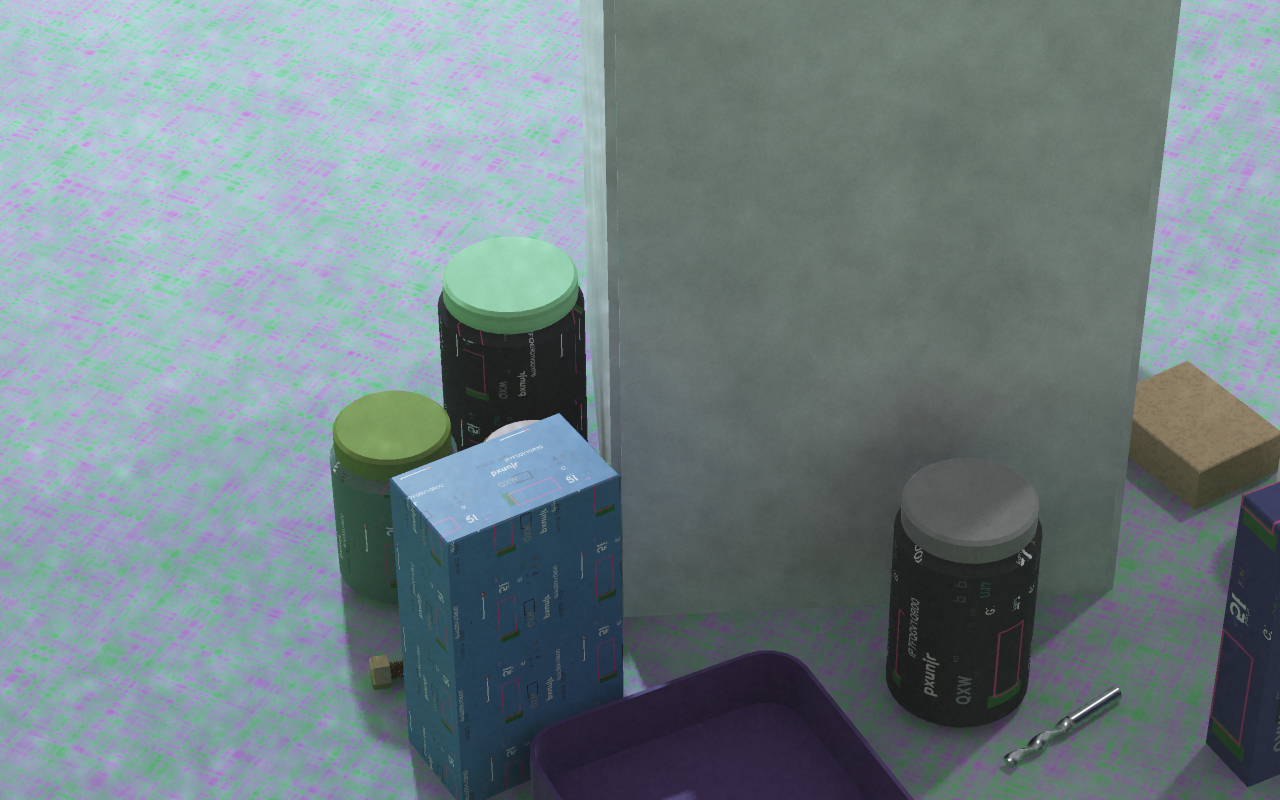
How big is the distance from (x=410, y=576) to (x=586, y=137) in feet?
1.137

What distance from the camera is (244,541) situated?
172.2cm

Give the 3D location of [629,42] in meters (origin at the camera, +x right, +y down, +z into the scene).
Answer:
(-0.005, -0.167, 1.447)

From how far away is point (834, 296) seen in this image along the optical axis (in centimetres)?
154.6

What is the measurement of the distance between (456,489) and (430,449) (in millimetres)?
146

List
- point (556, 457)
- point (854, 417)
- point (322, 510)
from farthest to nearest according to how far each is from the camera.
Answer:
point (322, 510)
point (854, 417)
point (556, 457)

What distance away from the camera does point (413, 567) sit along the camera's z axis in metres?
1.500

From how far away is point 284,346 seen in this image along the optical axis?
186.2cm

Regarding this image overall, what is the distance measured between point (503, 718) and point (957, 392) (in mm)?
286

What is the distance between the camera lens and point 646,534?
5.364ft

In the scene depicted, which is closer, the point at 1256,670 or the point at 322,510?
the point at 1256,670

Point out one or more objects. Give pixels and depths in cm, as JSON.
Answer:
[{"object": "jar", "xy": [963, 592], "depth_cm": 153.6}]

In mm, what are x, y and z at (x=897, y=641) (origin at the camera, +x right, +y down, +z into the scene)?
(132, 124, 1586)

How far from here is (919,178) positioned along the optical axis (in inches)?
59.26

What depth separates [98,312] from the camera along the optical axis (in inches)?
74.41

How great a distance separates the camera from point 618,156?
1486mm

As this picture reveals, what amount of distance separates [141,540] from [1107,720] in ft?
1.770

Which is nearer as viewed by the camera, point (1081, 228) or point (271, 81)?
point (1081, 228)
